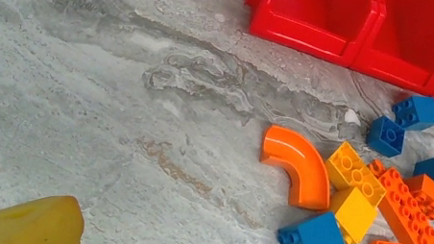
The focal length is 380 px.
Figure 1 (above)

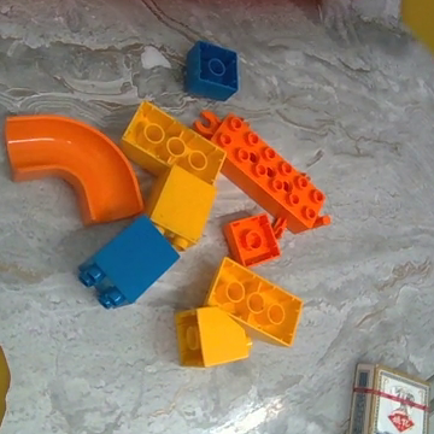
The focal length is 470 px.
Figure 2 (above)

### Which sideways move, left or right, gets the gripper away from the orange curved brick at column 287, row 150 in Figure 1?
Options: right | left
left

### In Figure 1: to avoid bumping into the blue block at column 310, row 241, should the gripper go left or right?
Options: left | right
left

